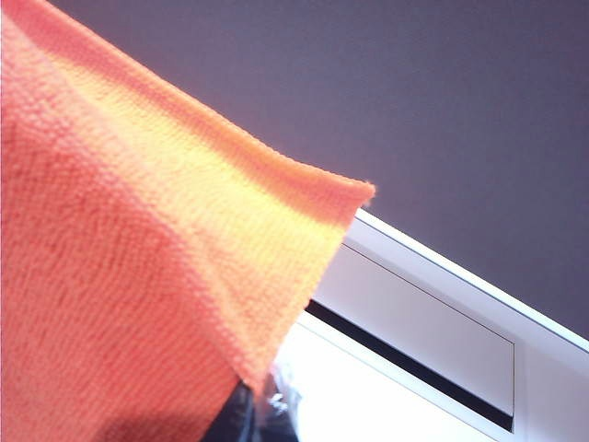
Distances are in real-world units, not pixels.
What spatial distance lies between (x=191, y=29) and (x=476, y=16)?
0.233 m

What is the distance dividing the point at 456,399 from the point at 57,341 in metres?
0.338

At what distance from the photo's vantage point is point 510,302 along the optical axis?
17.63 inches

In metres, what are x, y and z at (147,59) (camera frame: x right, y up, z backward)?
(-0.147, 0.155, -0.408)

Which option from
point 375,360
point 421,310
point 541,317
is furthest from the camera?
point 541,317

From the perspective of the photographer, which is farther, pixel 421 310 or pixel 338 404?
pixel 421 310

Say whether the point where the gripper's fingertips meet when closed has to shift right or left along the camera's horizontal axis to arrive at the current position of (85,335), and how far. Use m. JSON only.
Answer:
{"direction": "left", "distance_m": 0.046}

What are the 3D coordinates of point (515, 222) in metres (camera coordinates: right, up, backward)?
(0.194, -0.002, -0.377)

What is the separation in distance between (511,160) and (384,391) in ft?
0.699

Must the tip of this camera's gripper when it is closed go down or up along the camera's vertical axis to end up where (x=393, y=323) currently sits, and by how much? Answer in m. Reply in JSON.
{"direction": "down", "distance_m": 0.057}

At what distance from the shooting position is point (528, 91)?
30.4 centimetres

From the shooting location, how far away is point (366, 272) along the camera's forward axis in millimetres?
407

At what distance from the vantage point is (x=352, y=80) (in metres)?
0.346

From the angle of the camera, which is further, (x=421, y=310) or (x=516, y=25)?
(x=421, y=310)

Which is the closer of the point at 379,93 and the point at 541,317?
the point at 379,93

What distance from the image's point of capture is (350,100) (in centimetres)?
35.8

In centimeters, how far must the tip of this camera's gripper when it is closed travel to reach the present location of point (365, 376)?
26.7

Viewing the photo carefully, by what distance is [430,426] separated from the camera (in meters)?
0.333

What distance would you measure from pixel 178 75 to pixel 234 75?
0.204 feet

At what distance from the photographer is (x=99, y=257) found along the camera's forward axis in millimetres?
105

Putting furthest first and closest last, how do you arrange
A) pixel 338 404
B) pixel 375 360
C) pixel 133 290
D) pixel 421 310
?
pixel 421 310
pixel 375 360
pixel 338 404
pixel 133 290

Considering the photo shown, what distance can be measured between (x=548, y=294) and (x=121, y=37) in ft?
1.595

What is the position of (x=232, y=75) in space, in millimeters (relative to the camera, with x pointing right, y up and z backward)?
(-62, 132, -384)

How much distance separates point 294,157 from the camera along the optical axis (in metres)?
0.421

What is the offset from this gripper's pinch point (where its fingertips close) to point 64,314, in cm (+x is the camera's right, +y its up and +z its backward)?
(-5.1, 1.3, -1.2)

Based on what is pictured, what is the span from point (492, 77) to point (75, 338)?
311 mm

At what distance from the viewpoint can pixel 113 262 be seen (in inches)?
4.12
